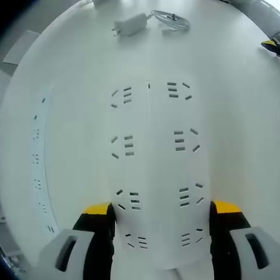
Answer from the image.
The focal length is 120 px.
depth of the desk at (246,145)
10.9 centimetres
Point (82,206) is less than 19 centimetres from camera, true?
Yes
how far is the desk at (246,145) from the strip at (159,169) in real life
11.7 centimetres
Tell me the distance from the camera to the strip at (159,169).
9.1 centimetres
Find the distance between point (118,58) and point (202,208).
20.4 centimetres
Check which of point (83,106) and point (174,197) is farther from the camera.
Point (83,106)
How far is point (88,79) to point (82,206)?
16.2 centimetres
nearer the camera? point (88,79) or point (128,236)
Point (128,236)
